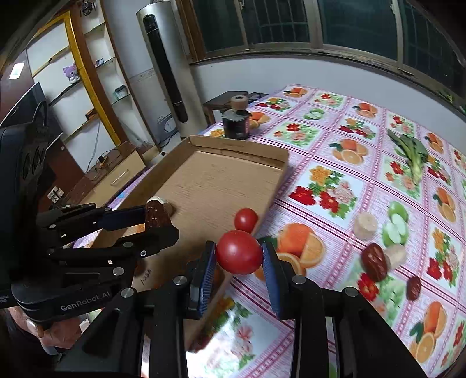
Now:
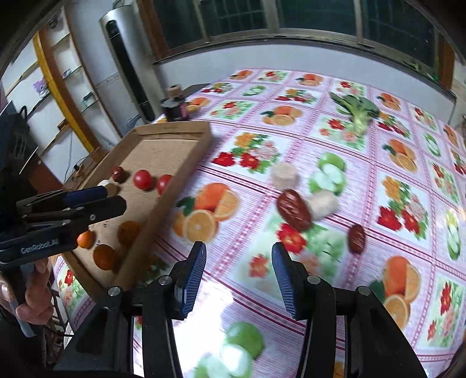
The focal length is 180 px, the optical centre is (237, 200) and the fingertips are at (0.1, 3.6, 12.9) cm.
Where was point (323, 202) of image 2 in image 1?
[398, 257]
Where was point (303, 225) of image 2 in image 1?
[381, 277]
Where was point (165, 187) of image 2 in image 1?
[252, 227]
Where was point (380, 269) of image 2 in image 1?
[423, 312]
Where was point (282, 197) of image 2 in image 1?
[369, 251]
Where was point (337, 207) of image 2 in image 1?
[405, 260]
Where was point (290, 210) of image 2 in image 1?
[376, 264]
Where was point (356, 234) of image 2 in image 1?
[416, 285]
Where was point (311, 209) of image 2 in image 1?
[389, 263]
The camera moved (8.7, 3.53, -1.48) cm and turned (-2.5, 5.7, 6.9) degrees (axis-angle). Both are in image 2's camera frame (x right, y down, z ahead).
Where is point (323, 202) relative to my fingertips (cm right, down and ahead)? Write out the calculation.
In image 1: (398, 257)
Lens distortion: too large to triangulate
Estimated depth ≈ 16.7 cm
Right of the camera ≈ 8.6 cm
Down from the camera ≈ 0.2 cm
From the fingertips = (right, down, depth) − fingertips = (8.6, 0.2, 16.7) − (0.1, 3.6, 12.9) = (8.5, -3.4, 3.8) cm
Would the fingertips close on that exact spot? no
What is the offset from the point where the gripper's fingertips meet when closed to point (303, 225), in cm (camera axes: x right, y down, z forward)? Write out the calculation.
In image 1: (381, 277)
Lens distortion: too large to triangulate
Estimated depth ≈ 16.7 cm
Right of the camera ≈ 6.4 cm
Down from the camera ≈ 2.5 cm
From the fingertips = (right, down, depth) − fingertips = (6.4, 2.5, 16.7) − (0.1, 3.6, 12.9) = (6.3, -1.1, 3.8) cm
Would the fingertips close on that exact spot? no
